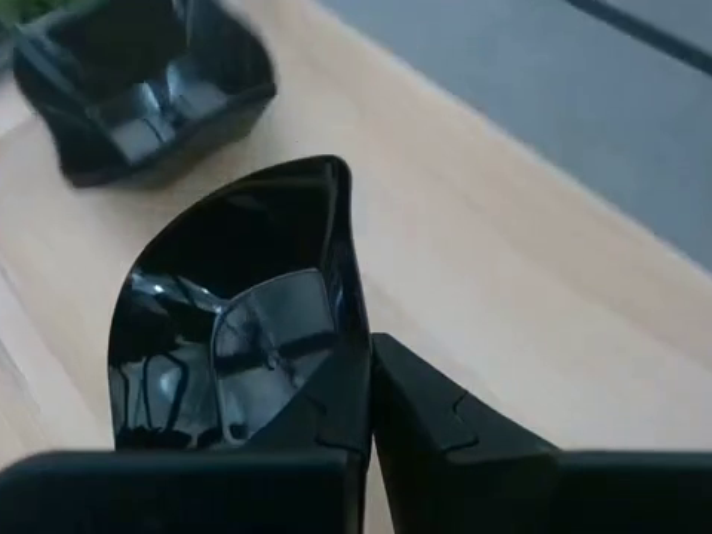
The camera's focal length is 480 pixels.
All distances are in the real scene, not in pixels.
The distance separating pixel (42, 198) and pixel (511, 404) is roughly 16.3 in.
As far as I can tell, pixel (684, 438) is 6.4 in from the camera.
The Euclidean distance from pixel (629, 63) to pixel (559, 285) measures 50.4 in.
Between pixel (684, 438) and pixel (635, 181), the distance is 42.0 in.
Along the camera's viewing axis, pixel (629, 63) is 47.5 in out.
Of pixel (635, 181) and pixel (511, 404), the more distant from the viewpoint is pixel (635, 181).
The depth gap between pixel (559, 285) and the farther pixel (42, 198) is 8.4 in.
